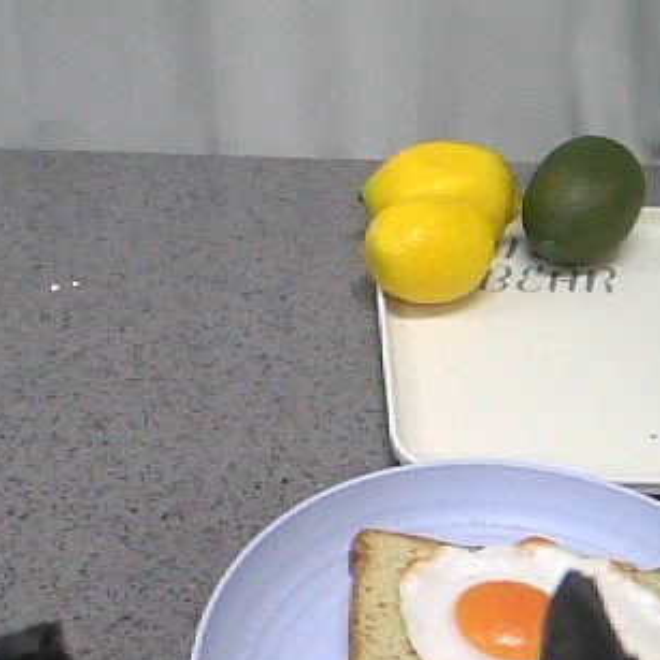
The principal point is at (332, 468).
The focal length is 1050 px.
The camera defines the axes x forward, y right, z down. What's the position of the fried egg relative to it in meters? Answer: (0.370, 0.049, 0.047)
